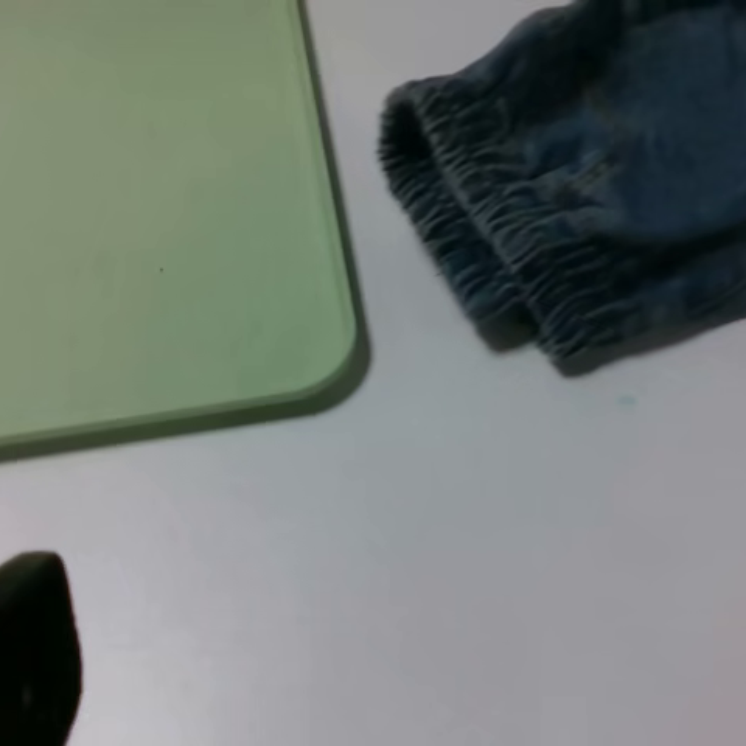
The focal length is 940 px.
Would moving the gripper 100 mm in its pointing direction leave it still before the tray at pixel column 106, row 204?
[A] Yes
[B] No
[A]
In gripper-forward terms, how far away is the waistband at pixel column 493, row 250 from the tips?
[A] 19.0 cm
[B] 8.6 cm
[A]
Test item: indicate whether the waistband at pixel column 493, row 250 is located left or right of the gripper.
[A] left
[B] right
[B]
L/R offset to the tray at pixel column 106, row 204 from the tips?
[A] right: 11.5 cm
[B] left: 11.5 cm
[B]
